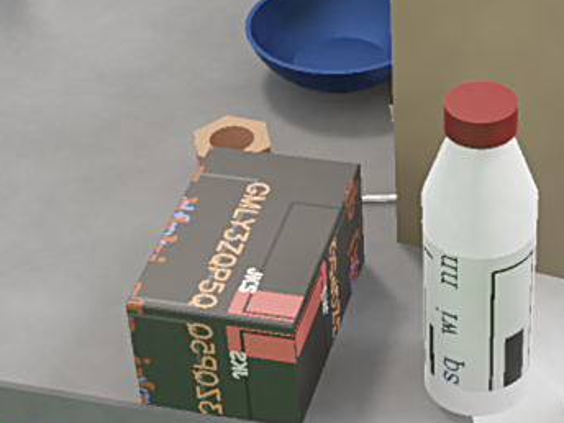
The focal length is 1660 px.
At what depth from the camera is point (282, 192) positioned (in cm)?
78.1

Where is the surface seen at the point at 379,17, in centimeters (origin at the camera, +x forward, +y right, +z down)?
(99.2, 5.8, -11.6)

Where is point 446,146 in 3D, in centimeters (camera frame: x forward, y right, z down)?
(67.8, 6.7, -2.6)

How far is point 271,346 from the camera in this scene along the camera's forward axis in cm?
71.7

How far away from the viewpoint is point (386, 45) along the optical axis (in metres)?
0.982

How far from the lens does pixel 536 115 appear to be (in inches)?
29.99

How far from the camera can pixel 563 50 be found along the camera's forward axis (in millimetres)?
735

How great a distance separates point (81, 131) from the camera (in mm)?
940

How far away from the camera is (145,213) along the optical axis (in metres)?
0.877

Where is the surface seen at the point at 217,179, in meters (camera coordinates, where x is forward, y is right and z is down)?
(0.793, -0.031, -0.015)

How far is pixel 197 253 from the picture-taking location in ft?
2.459

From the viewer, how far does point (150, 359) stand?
0.743m
